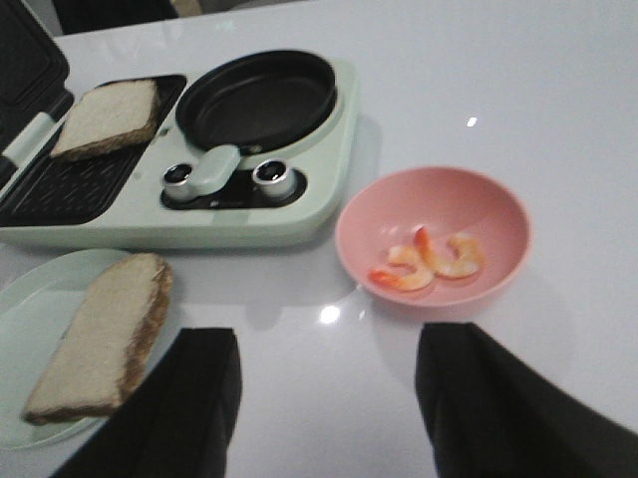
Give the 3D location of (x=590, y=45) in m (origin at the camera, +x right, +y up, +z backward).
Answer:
(0.303, 0.201, -0.546)

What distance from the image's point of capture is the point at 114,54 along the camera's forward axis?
82.1cm

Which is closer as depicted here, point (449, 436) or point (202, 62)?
point (449, 436)

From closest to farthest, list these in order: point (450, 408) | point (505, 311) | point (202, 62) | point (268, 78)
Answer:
point (450, 408), point (505, 311), point (268, 78), point (202, 62)

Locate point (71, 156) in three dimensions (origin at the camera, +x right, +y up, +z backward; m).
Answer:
(-0.249, 0.072, -0.503)

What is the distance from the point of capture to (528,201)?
0.415 meters

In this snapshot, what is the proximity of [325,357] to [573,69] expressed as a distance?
1.334ft

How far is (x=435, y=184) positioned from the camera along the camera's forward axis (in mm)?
388

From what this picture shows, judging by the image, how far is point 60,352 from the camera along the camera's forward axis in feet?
1.221

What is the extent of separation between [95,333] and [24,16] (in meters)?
0.411

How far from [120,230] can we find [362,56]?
1.259 ft

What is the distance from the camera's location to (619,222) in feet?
1.252

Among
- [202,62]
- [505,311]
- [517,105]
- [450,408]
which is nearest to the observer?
[450,408]

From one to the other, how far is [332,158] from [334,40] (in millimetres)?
332

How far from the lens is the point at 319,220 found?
38.7 centimetres

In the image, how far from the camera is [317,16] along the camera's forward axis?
75.1cm

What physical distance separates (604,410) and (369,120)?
0.353 m

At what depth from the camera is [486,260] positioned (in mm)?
367

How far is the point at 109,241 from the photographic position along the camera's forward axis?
1.451ft

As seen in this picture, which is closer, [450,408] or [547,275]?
[450,408]

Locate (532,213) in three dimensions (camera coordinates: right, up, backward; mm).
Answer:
(178, 11, -406)

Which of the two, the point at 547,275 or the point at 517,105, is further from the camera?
the point at 517,105

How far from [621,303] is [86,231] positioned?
1.392 feet
